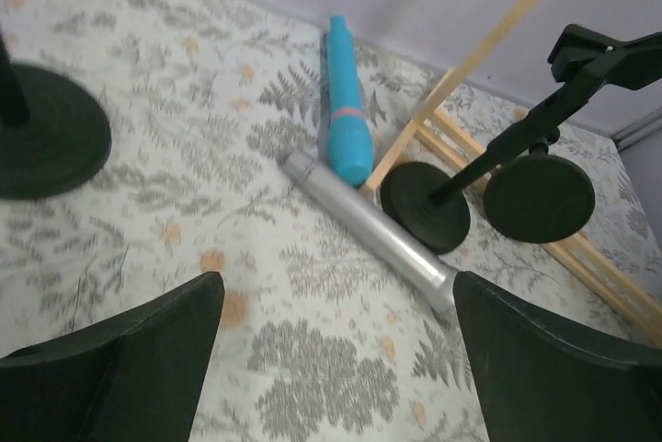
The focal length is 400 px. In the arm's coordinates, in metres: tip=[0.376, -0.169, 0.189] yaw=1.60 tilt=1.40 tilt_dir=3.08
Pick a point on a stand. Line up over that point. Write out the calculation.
Stand: at (31, 123)
Going straight down, the gripper lands at: (236, 357)
Gap right in the image ≈ -0.165 m
Gap up in the image ≈ 0.138 m
Image right, in the arm's axes = (cos(yaw), sin(yaw)) = (cos(1.60), sin(1.60)) = (-0.029, 1.000)
Image up, in the arm's axes = (-sin(yaw), cos(yaw)) = (-1.000, -0.029)
Move = gap right × image right + gap up × image up = -0.165 × (-0.029, 1.000) + 0.138 × (-1.000, -0.029) = (-0.133, -0.169) m
New position = tip + move = (0.376, -0.169) + (-0.133, -0.169) = (0.243, -0.338) m
Distance to move = √((-0.133)² + (-0.169)²) = 0.215 m
Lined up already (within 0.02 m)? 0.215 ≥ 0.02, so no
